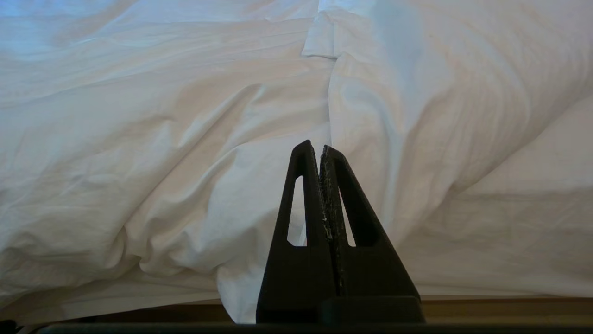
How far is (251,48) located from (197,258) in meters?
0.29

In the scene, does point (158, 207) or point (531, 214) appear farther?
point (531, 214)

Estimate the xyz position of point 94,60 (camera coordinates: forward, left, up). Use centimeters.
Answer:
(42.6, 28.8, 15.4)

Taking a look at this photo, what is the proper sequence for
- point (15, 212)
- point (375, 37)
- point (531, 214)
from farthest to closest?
point (375, 37), point (531, 214), point (15, 212)

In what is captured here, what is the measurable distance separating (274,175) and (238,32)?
0.32 metres

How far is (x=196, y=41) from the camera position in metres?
0.46

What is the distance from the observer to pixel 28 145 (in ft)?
0.93

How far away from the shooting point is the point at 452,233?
374 millimetres

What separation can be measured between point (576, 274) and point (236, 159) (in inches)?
19.25

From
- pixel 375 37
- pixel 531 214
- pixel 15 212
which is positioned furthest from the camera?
pixel 375 37

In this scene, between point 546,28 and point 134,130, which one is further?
point 546,28

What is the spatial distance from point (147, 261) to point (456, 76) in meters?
0.38

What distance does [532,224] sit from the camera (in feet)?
1.19

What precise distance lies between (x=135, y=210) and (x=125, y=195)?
0.060ft

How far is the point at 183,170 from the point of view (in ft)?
0.97

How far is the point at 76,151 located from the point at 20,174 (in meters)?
0.05

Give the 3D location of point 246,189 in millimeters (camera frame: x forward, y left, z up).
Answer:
(280, 48, -20)

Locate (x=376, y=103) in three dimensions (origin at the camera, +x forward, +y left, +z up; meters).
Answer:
(0.291, -0.077, 0.063)

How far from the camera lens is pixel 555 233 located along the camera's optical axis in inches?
14.58

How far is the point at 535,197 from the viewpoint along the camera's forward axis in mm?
346

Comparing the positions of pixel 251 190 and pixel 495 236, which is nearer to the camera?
pixel 251 190

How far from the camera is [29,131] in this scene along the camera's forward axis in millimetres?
290

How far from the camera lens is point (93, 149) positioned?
0.933 ft
